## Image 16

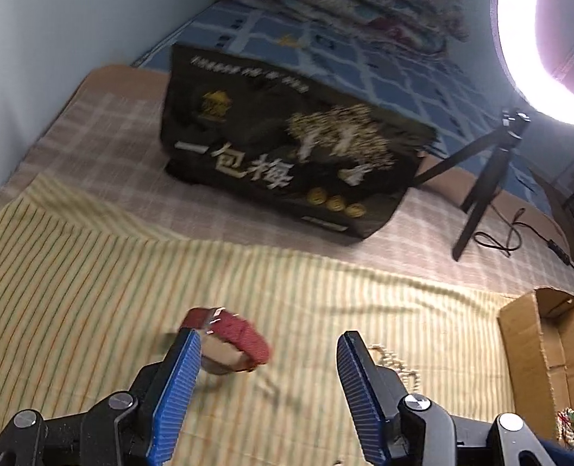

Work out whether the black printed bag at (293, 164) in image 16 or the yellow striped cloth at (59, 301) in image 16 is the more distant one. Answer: the black printed bag
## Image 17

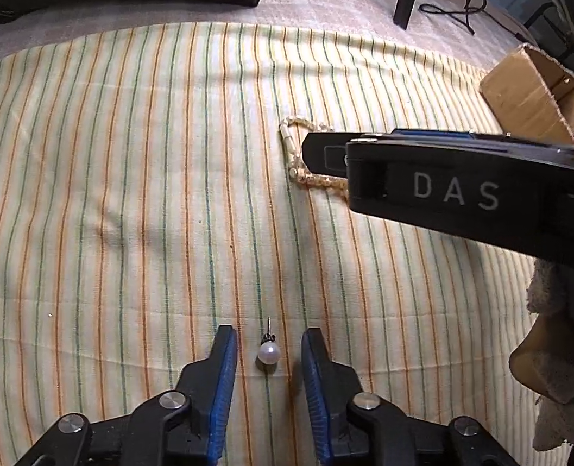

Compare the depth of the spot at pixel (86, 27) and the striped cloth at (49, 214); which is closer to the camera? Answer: That would be the striped cloth at (49, 214).
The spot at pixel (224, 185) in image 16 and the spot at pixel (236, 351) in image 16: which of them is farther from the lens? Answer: The spot at pixel (224, 185) in image 16 is more distant.
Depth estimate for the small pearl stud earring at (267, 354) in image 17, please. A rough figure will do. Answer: The camera is 12 cm from the small pearl stud earring at (267, 354) in image 17.
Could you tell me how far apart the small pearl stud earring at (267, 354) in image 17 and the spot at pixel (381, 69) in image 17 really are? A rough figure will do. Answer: It's about 19 cm.
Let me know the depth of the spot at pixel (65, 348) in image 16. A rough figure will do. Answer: Somewhere near 20 cm.
